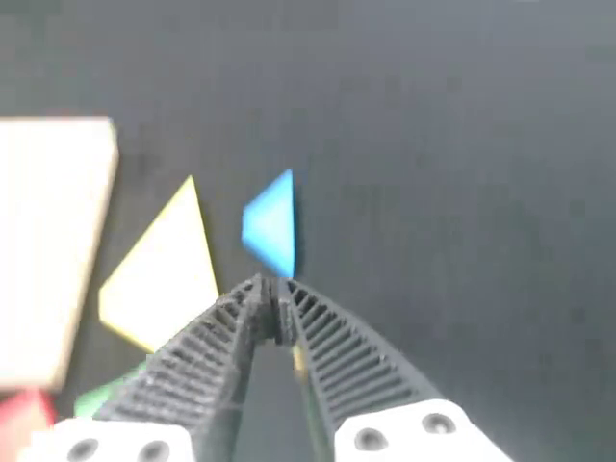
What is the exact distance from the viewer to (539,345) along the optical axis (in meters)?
0.189

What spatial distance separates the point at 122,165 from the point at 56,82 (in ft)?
0.278

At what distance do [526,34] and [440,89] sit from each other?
0.092m

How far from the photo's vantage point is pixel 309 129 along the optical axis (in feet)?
0.834

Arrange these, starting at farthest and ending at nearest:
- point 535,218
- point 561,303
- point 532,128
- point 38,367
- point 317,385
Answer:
point 532,128 > point 535,218 > point 561,303 > point 38,367 > point 317,385

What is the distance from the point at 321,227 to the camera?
0.218 metres

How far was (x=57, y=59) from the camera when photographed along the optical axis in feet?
0.925

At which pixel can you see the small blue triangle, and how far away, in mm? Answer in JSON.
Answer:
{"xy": [270, 221], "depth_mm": 208}

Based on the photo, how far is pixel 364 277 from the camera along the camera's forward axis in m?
0.204

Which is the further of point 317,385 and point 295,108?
point 295,108

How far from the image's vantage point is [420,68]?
28.5 cm

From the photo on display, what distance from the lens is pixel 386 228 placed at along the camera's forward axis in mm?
219

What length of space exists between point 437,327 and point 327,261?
0.186ft

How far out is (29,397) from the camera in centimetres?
17.1

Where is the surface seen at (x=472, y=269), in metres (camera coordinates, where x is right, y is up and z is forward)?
(0.080, -0.022, 0.208)

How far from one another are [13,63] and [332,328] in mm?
289

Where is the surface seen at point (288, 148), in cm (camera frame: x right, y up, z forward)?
(-0.8, 4.3, 24.5)

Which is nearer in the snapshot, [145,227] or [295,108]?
[145,227]
